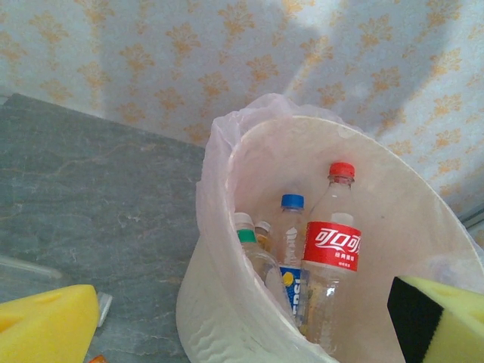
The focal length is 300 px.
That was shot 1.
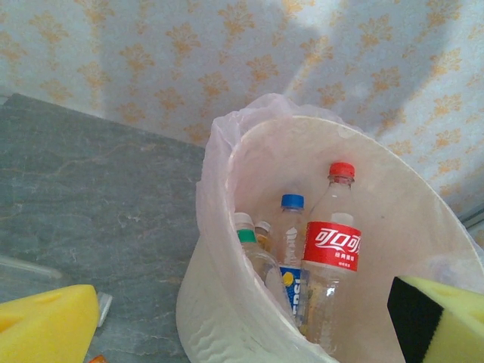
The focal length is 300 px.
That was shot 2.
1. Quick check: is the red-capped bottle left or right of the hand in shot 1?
Right.
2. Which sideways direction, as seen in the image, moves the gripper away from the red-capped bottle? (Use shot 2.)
Left.
